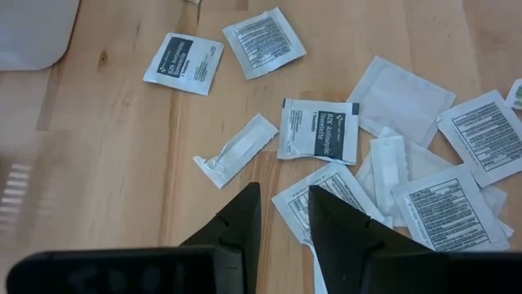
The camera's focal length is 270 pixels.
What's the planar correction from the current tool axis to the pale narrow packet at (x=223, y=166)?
39 mm left; 23 mm down

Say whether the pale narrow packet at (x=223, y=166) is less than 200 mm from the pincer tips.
yep

